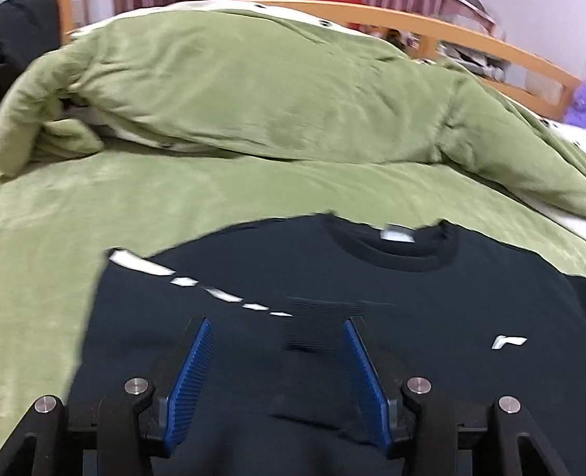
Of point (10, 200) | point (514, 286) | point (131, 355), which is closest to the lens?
point (131, 355)

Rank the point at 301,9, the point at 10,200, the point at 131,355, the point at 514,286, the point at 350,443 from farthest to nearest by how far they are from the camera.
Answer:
1. the point at 301,9
2. the point at 10,200
3. the point at 514,286
4. the point at 131,355
5. the point at 350,443

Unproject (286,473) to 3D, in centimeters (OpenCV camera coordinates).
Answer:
(-0.2, 16.1, 17.7)

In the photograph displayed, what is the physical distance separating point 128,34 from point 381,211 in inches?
21.01

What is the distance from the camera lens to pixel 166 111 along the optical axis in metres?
0.47

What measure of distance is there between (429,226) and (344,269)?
0.15 metres

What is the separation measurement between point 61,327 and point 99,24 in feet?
2.29

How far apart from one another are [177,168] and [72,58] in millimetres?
303

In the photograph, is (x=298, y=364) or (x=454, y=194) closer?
(x=298, y=364)

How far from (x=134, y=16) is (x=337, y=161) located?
19.54 inches

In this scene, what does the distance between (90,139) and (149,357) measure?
1.615 ft

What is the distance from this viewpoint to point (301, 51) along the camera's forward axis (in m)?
0.55

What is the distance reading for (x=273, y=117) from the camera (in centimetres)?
50.2

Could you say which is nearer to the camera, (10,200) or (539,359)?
(539,359)

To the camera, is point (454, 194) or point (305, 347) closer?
point (305, 347)

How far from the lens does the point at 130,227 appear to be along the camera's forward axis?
375 millimetres

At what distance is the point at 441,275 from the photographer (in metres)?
0.33

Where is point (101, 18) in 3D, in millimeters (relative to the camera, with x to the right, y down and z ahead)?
(-1421, -1685, 1680)

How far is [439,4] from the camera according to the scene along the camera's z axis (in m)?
1.68

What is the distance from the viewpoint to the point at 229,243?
0.35 meters

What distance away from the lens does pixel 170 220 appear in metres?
0.39

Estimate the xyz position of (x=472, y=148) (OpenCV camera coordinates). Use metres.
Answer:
(0.319, -0.158, 0.489)

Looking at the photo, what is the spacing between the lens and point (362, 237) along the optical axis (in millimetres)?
357
